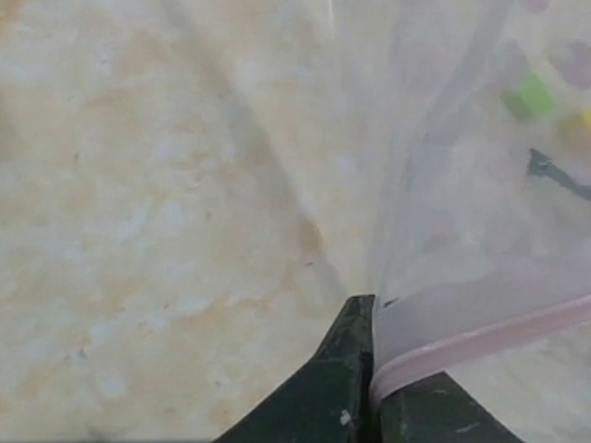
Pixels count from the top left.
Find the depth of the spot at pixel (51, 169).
38.7 cm.
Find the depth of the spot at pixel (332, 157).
44.5 cm.
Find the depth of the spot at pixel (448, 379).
9.9 cm.
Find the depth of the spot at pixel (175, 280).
38.8 cm.
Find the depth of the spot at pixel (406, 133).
47.3 cm.
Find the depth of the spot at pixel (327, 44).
47.4 cm.
